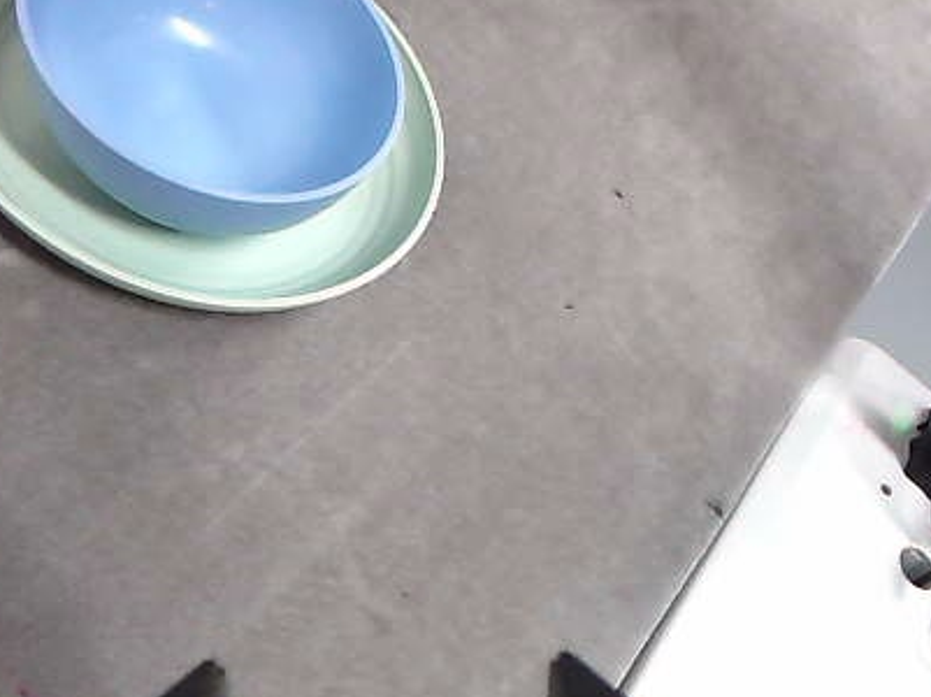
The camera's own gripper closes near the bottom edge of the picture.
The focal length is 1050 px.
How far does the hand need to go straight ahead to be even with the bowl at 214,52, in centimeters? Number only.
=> 34.4
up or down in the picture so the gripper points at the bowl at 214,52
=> up
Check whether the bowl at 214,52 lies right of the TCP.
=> no
